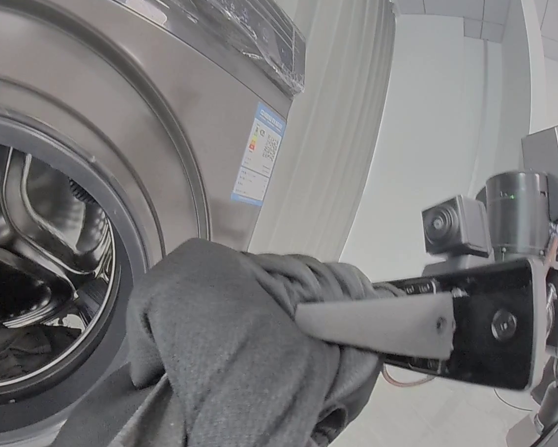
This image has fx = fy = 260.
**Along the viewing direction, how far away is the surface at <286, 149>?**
About 112 centimetres

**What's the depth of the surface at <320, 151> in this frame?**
About 142 centimetres

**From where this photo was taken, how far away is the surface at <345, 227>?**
About 237 centimetres

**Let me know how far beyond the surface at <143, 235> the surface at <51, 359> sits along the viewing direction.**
About 3 centimetres

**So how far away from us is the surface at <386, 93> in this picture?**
About 235 centimetres

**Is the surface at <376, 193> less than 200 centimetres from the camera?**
No

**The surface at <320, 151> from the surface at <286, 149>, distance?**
About 37 centimetres

